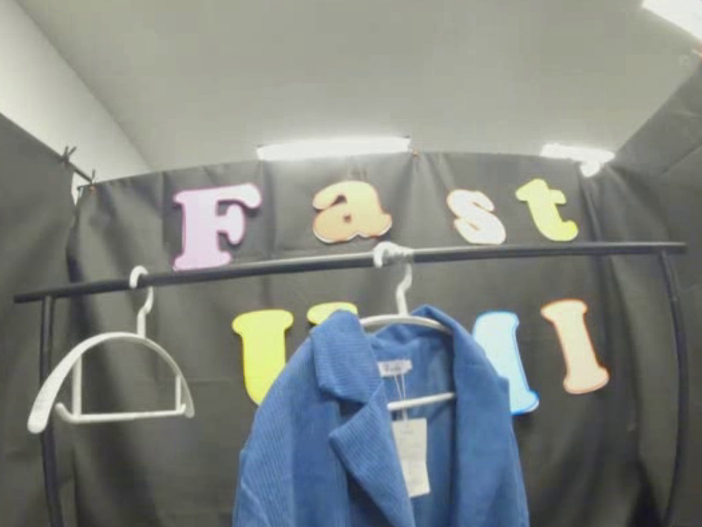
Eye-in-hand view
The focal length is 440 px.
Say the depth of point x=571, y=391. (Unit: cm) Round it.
Approximately 99 centimetres

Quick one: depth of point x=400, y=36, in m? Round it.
Approximately 2.01 metres

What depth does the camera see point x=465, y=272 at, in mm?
Approximately 1163 millimetres

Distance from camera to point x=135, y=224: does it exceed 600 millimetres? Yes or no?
Yes

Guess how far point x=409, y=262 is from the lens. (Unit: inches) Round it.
Approximately 20 inches

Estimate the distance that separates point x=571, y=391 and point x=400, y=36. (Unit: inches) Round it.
Approximately 80 inches

